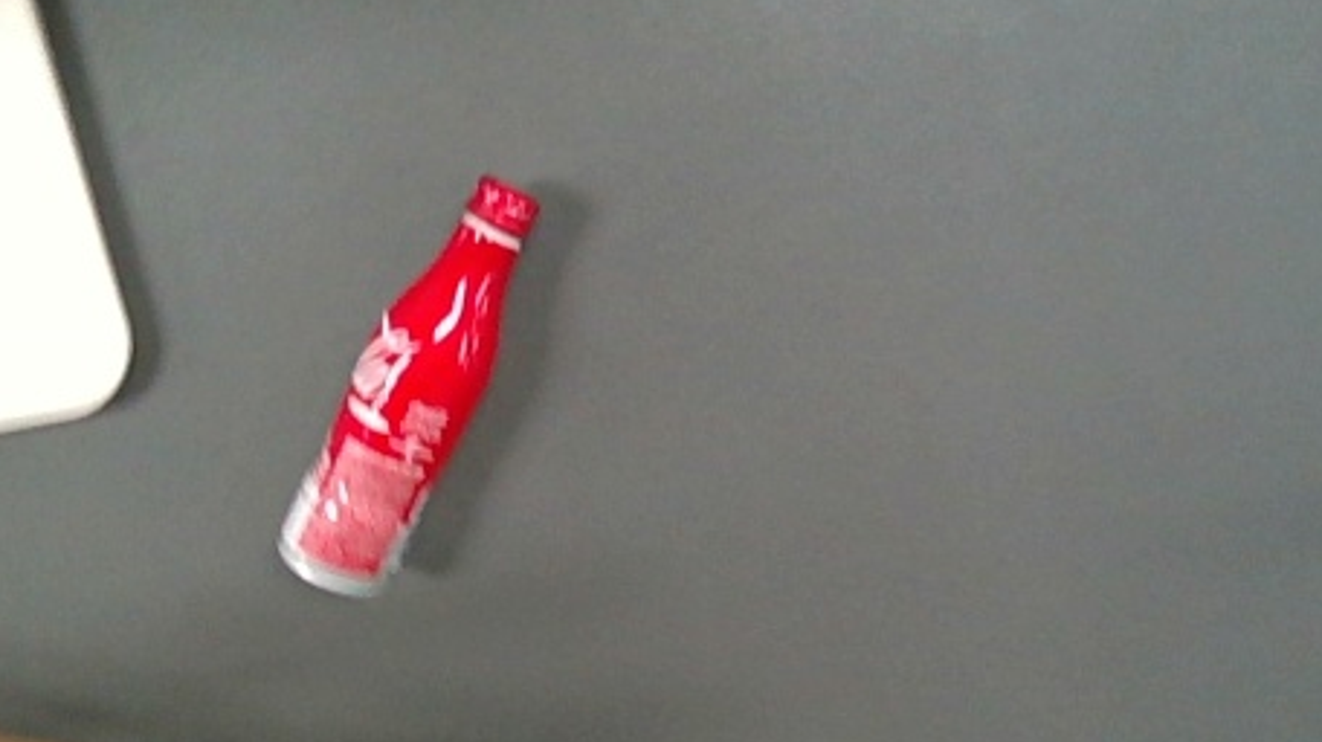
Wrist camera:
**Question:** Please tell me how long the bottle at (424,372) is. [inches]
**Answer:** Looks like 7.5 inches.

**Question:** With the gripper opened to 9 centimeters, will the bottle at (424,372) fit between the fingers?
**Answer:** yes

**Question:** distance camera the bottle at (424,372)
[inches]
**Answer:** About 18.2 inches.

